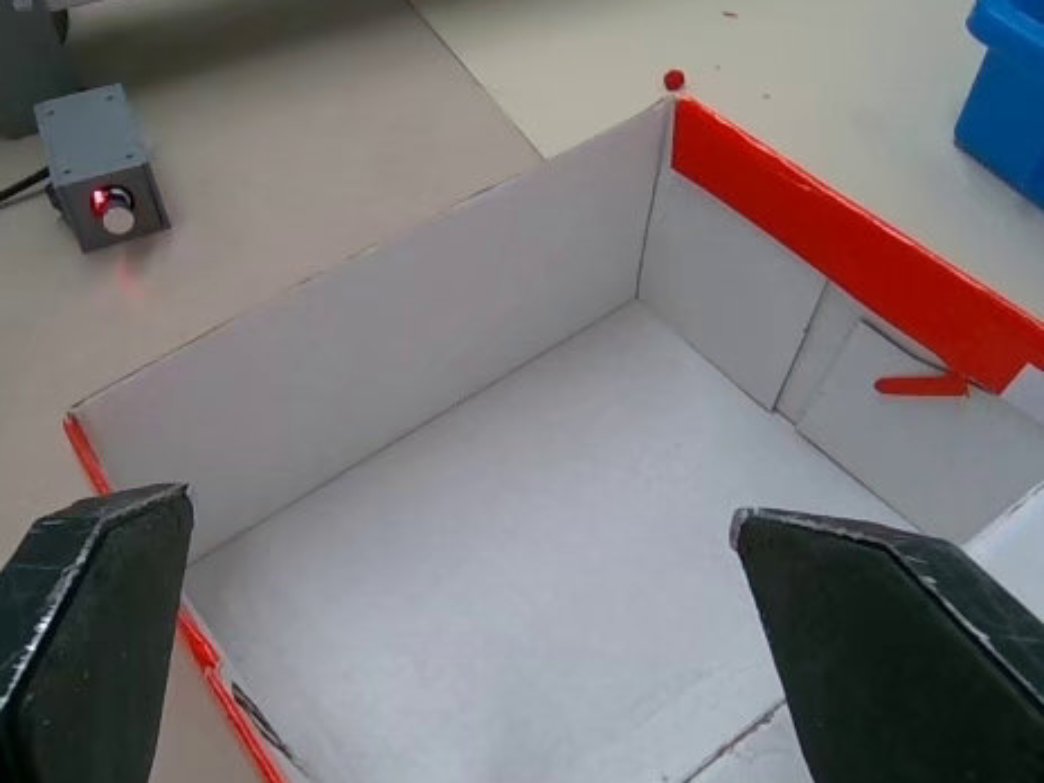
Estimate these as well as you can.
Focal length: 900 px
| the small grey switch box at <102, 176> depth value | 33.9 cm |
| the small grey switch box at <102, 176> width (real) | 3.8 cm |
